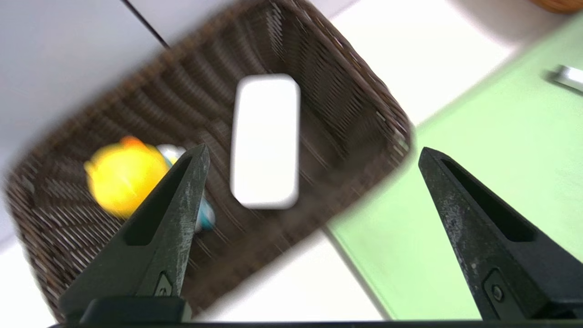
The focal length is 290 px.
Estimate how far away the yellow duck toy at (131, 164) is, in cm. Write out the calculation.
True span ≈ 5.7 cm
Endpoints: (95, 201), (151, 145)
Apparent span = √((151 - 95)² + (201 - 145)²) = 79 px
Depth = focal length · true span / apparent span = 290 · 5.7 / 79 = 20.9 cm
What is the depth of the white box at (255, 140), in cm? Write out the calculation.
True span ≈ 6.5 cm
Endpoints: (231, 140), (299, 142)
Apparent span = √((299 - 231)² + (142 - 140)²) = 68 px
Depth = focal length · true span / apparent span = 290 · 6.5 / 68 = 27.7 cm
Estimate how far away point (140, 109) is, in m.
0.272
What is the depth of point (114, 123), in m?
0.268
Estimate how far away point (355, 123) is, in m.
0.263
